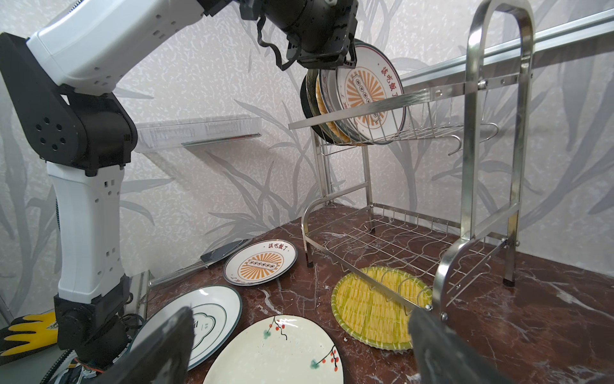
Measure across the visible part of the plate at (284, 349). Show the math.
Real span ≈ 18.5 cm
Edges: (224, 349), (336, 349)
Apparent span = 336 − 224 = 112 px
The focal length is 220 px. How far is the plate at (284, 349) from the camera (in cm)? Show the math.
Depth = focal length × real span ÷ apparent span = 220 × 18.5 ÷ 112 = 36.3 cm
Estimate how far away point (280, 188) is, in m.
0.900
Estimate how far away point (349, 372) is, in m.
0.310
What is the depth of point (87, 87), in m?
0.262
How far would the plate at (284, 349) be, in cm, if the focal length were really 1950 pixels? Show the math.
Depth = focal length × real span ÷ apparent span = 1950 × 18.5 ÷ 112 = 322.1 cm
